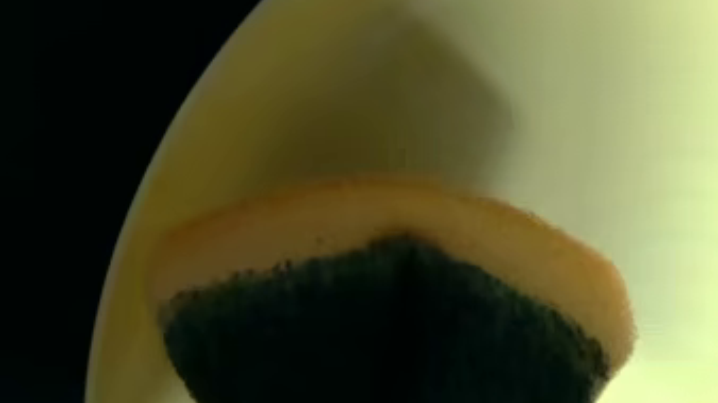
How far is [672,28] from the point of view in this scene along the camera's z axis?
0.349 ft

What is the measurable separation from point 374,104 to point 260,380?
0.047m

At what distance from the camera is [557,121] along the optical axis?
0.355 feet

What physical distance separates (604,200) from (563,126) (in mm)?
14

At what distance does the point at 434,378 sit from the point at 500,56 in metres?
0.053

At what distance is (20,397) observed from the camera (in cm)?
10.9

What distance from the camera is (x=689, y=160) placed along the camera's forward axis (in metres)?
0.111

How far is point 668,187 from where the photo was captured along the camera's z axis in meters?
0.112

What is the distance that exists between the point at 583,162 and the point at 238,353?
6.4cm

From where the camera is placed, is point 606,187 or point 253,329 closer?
point 253,329

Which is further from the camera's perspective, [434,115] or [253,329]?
[434,115]

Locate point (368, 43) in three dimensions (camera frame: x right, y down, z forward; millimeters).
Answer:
(1, -23, 103)

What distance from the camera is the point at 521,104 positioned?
0.352 feet

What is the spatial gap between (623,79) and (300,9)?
0.167ft

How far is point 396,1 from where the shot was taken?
10.2cm

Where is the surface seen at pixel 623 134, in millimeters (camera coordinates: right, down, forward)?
(42, -11, 109)

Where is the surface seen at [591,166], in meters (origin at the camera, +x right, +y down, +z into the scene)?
(0.037, -0.006, 0.110)

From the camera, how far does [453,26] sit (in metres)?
0.103

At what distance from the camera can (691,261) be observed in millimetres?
114

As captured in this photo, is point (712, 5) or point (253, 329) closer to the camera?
point (253, 329)
